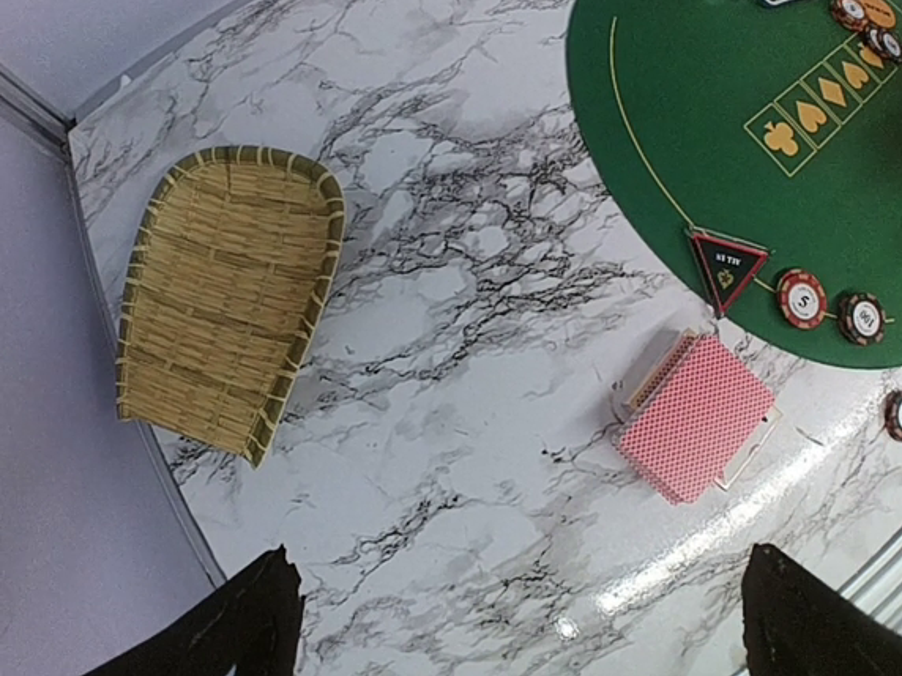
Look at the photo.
does the gripper's pointing line pass within 2 in of the dark triangular token
A: Yes B: No
B
Along the gripper's forward direction, how far do the fingertips have left to the chip at (800, 292)?
A: 20.1 in B: 7.3 in C: 10.2 in D: 14.3 in
C
Looking at the image, is the chip at (800, 292) situated on the gripper's left or right?
A: left B: right
B
How far forward along the approach axis does the dark triangular token sit relative to the gripper's fingertips?
A: 65.8 in B: 19.8 in C: 10.9 in D: 36.1 in
C
